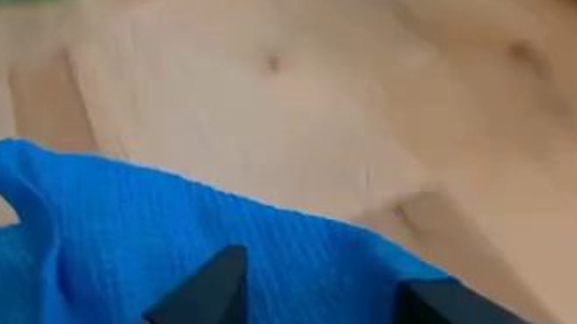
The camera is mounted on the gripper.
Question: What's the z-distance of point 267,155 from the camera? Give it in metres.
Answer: ~0.206 m

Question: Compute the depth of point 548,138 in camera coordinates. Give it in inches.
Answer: ~7.9 in

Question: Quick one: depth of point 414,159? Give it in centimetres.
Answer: ~19.9 cm

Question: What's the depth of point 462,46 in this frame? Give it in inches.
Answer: ~9.4 in

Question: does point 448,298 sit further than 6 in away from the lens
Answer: No

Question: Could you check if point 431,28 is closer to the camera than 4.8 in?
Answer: No

